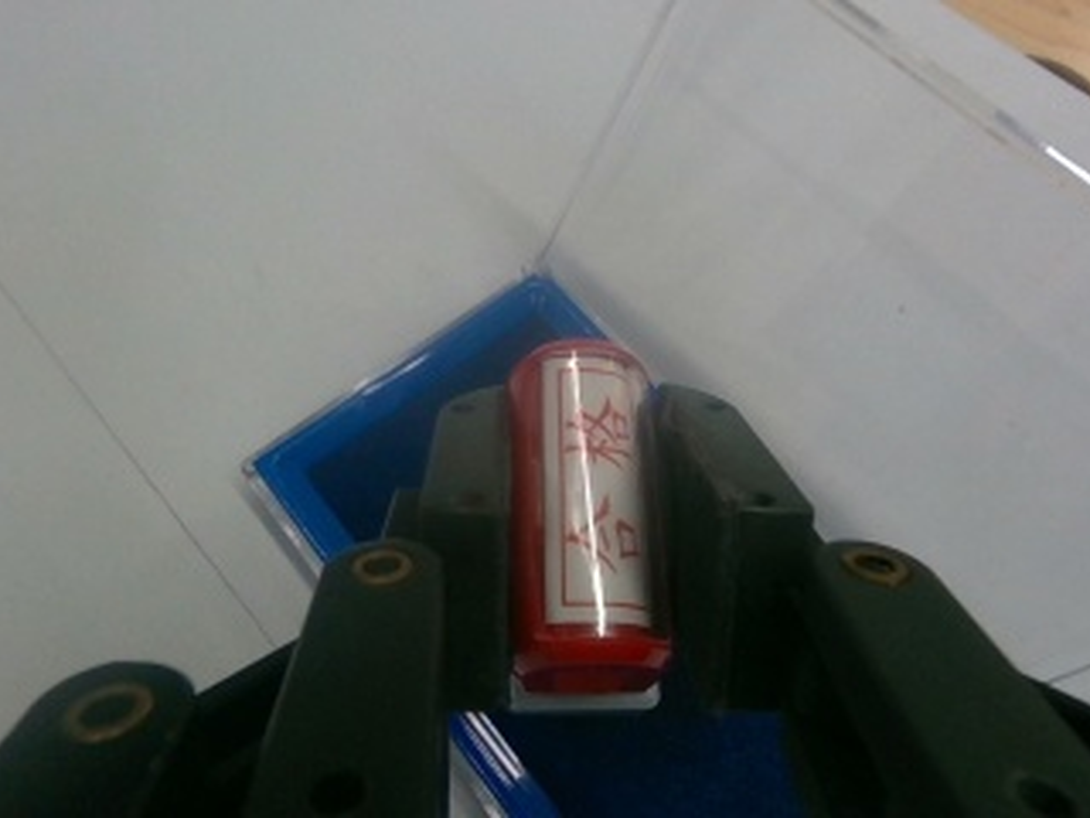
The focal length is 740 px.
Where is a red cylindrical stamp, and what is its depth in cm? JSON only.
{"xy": [590, 642], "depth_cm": 7.8}
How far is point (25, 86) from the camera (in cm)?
22.3
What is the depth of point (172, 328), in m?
0.19
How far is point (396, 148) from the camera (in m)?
0.22
